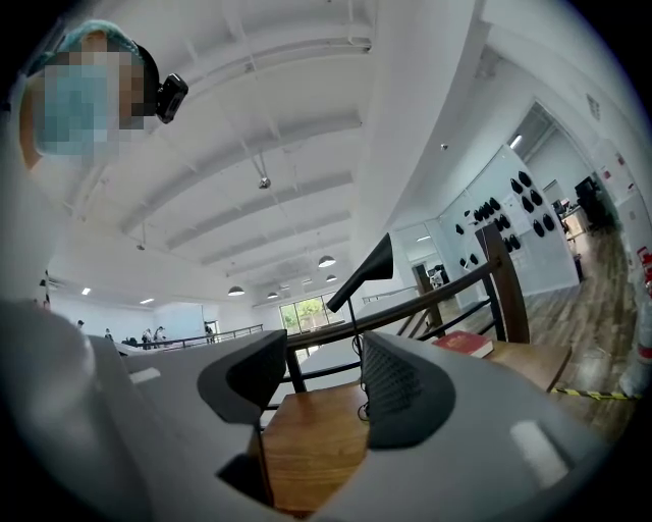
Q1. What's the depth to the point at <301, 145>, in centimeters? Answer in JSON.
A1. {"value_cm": 235.5}

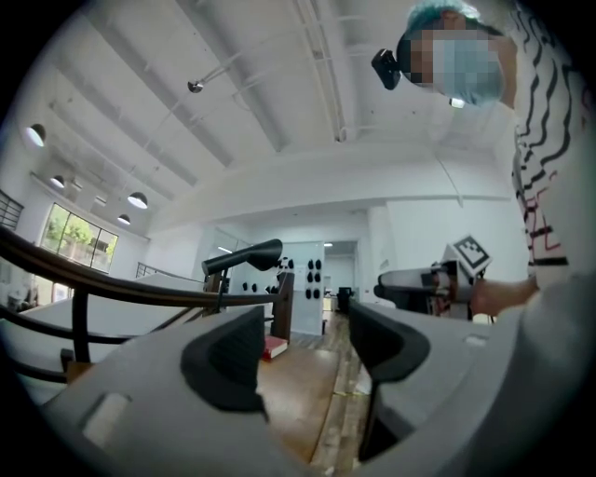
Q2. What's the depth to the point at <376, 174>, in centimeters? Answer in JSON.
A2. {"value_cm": 182.4}

